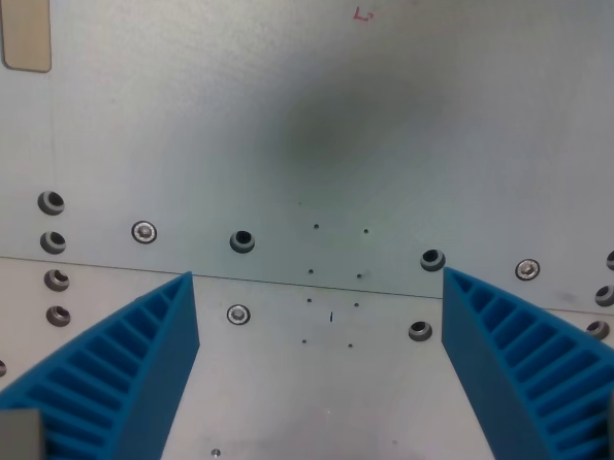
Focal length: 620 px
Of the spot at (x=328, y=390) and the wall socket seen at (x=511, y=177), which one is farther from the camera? There isn't a wall socket in this view.
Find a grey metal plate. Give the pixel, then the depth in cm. (x=320, y=121), 42 cm
